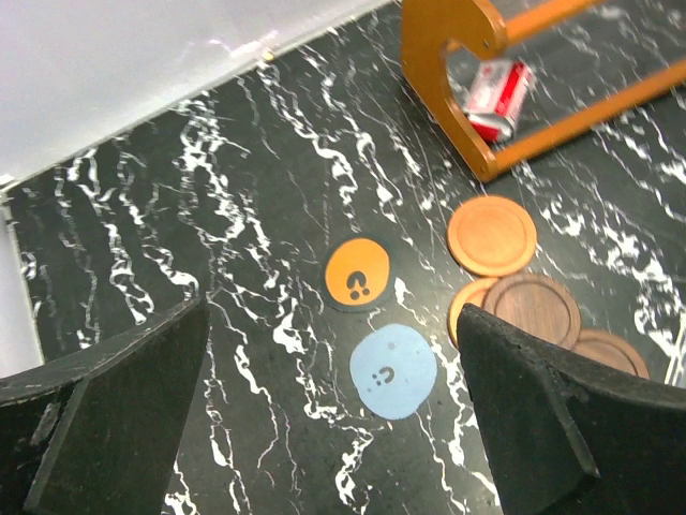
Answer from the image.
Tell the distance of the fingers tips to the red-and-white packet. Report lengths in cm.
41.3
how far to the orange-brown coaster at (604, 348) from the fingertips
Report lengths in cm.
35.0
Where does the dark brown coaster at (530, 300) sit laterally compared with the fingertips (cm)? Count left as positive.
-18.7
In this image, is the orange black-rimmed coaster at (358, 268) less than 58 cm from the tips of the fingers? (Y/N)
Y.
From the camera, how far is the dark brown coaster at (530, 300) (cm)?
40.0
